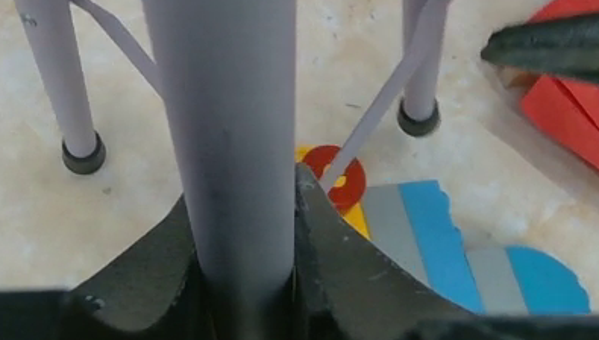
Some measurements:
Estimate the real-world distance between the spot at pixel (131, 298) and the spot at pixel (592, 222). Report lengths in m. 0.299 meters
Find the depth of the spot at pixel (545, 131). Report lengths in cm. 34.7 centimeters
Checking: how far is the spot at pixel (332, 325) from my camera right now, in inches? 2.6 inches
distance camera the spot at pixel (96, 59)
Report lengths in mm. 331 millimeters
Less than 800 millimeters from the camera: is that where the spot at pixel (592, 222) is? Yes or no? yes
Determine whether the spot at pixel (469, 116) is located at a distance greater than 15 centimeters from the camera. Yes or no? yes
